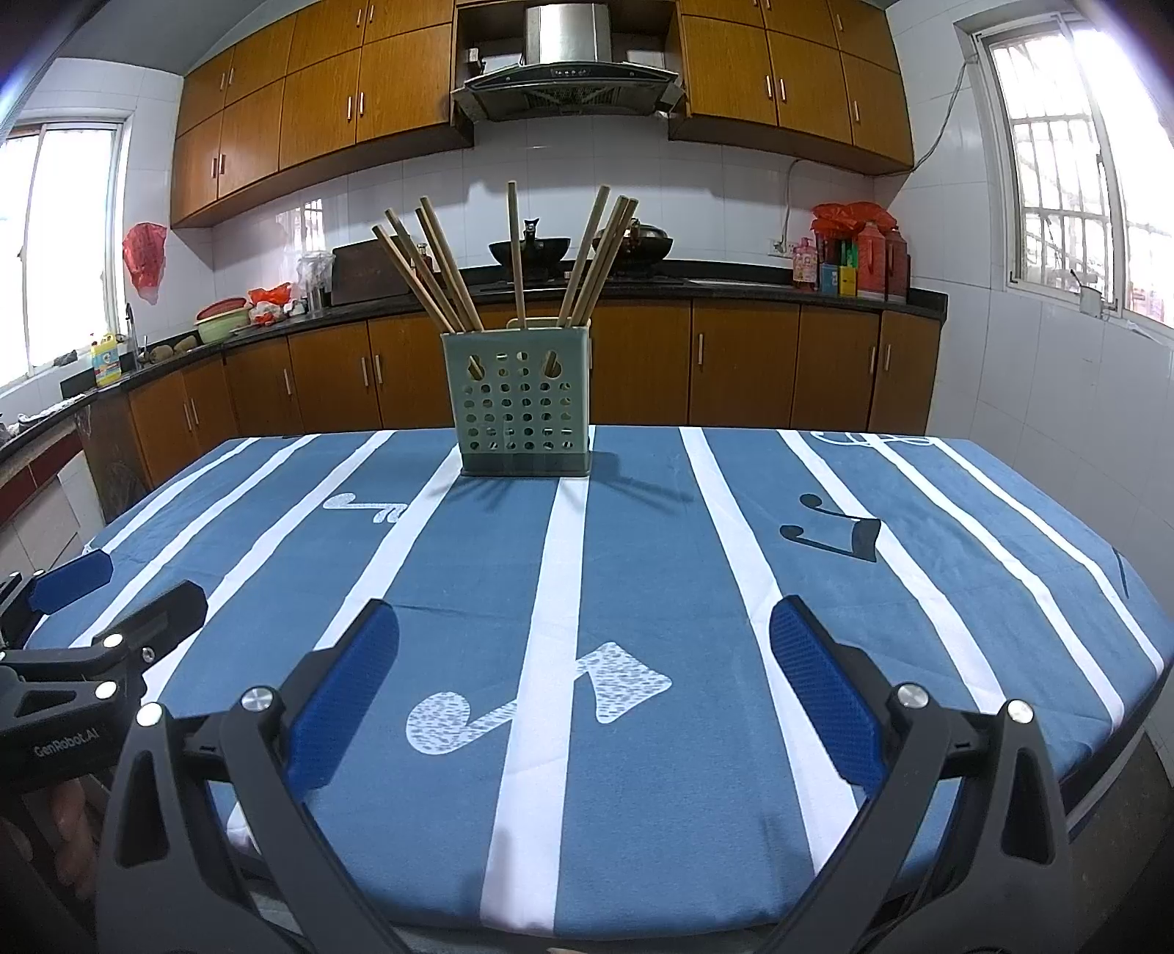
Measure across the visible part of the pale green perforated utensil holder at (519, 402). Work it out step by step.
Physical span ≈ 13.0 cm
Edges: (450, 398), (589, 397)
Apparent span = √((589 − 450)² + (398 − 397)²) = 139 px
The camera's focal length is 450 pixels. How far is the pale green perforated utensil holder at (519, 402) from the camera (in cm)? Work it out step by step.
Distance from the camera = focal length × physical span ÷ apparent span = 450 × 13.0 ÷ 139 = 42.1 cm
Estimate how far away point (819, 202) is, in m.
1.701
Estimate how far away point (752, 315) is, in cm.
143.8
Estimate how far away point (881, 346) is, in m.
1.458
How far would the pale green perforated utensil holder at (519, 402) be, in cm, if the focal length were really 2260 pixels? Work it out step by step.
Distance from the camera = focal length × physical span ÷ apparent span = 2260 × 13.0 ÷ 139 = 211.4 cm
